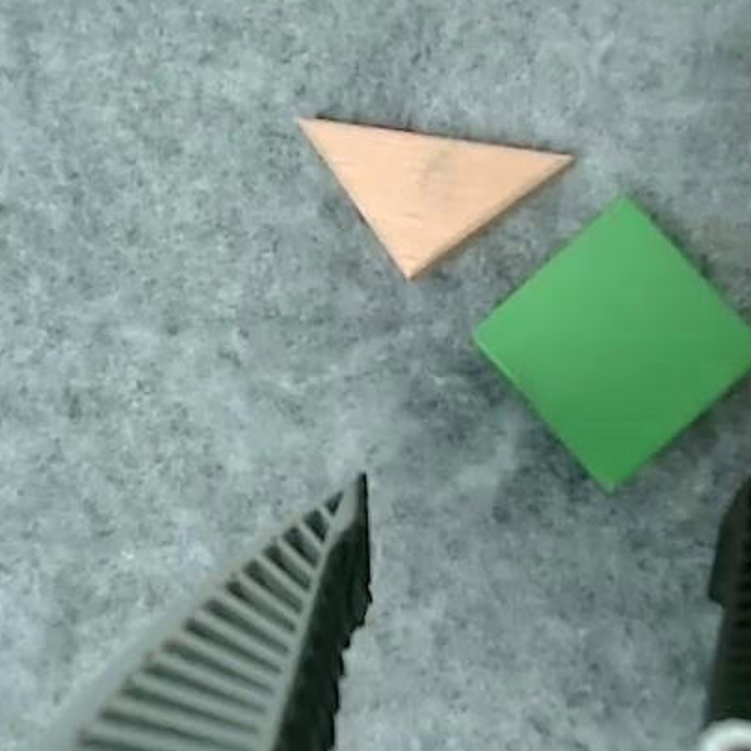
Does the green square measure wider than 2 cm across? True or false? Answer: true
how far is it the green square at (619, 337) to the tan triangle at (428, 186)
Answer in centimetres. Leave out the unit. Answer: 4.3
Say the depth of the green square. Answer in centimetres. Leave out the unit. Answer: 14.1
